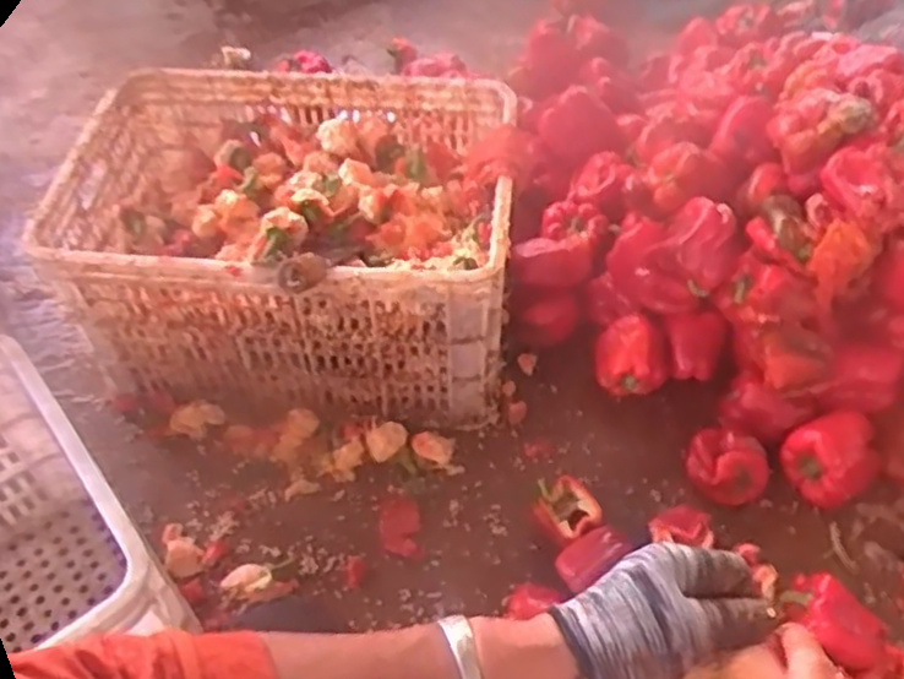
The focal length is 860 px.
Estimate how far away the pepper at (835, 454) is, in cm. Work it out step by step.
Opposite edges: (781, 468), (872, 427)
Actual size ≈ 11.6 cm
Size in the image = sqrt((872 - 781)^2 + (468 - 427)^2) = 100 px
Depth = focal length * actual size / size in the image = 860 * 11.6 / 100 = 99.8 cm
